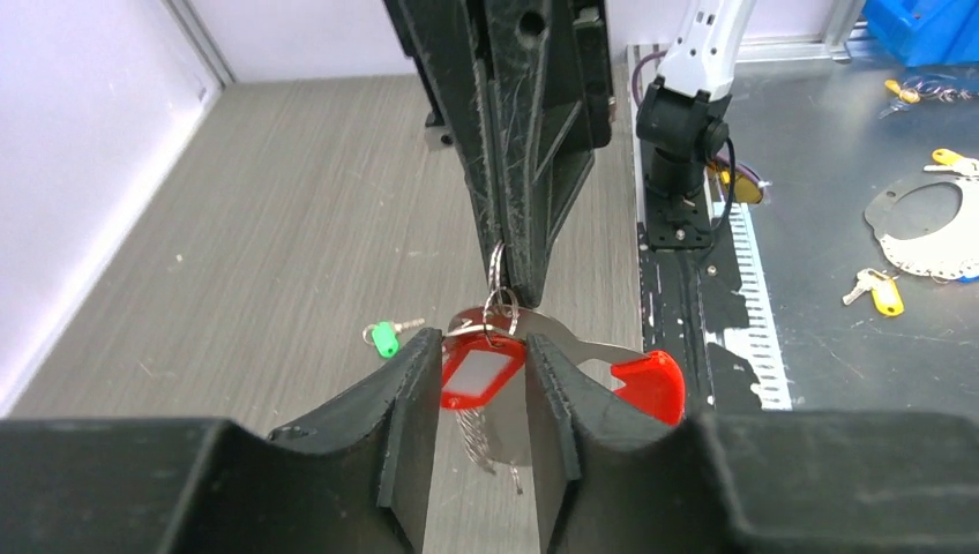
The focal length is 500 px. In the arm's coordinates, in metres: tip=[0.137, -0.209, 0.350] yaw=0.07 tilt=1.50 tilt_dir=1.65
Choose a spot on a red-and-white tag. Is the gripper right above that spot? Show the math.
Red-and-white tag: at (476, 376)
Where the gripper would land: (487, 357)
Gap right in the image ≈ -0.005 m
Gap up in the image ≈ -0.003 m
Image right, in the arm's axes = (cos(yaw), sin(yaw)) = (cos(0.07), sin(0.07)) = (0.998, 0.070)
Image up, in the arm's axes = (-sin(yaw), cos(yaw)) = (-0.070, 0.998)
Move = gap right × image right + gap up × image up = -0.005 × (0.998, 0.070) + (-0.003) × (-0.070, 0.998) = (-0.005, -0.003) m
Goal = tip + move = (0.137, -0.209) + (-0.005, -0.003) = (0.132, -0.212) m
Length of the move = √((-0.005)² + (-0.003)²) = 0.006 m
Lined up (within 0.02 m)? 0.006 < 0.02, so yes
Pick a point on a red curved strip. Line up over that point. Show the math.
Red curved strip: at (650, 382)
Where the gripper would land: (487, 357)
Gap right in the image ≈ 0.052 m
Gap up in the image ≈ -0.003 m
Image right, in the arm's axes = (cos(yaw), sin(yaw)) = (cos(0.07), sin(0.07)) = (0.998, 0.070)
Image up, in the arm's axes = (-sin(yaw), cos(yaw)) = (-0.070, 0.998)
Move = gap right × image right + gap up × image up = 0.052 × (0.998, 0.070) + (-0.003) × (-0.070, 0.998) = (0.052, 0.001) m
Goal = tip + move = (0.137, -0.209) + (0.052, 0.001) = (0.189, -0.208) m
Length of the move = √(0.052² + 0.001²) = 0.052 m
Lined up before moving (within 0.02 m)? 0.052 ≥ 0.02, so no
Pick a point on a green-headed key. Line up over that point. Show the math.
Green-headed key: at (385, 337)
Where the gripper would land: (487, 357)
Gap right in the image ≈ -0.164 m
Gap up in the image ≈ 0.195 m
Image right, in the arm's axes = (cos(yaw), sin(yaw)) = (cos(0.07), sin(0.07)) = (0.998, 0.070)
Image up, in the arm's axes = (-sin(yaw), cos(yaw)) = (-0.070, 0.998)
Move = gap right × image right + gap up × image up = -0.164 × (0.998, 0.070) + 0.195 × (-0.070, 0.998) = (-0.177, 0.183) m
Goal = tip + move = (0.137, -0.209) + (-0.177, 0.183) = (-0.040, -0.026) m
Length of the move = √((-0.177)² + 0.183²) = 0.255 m
Lined up before moving (within 0.02 m)? 0.255 ≥ 0.02, so no
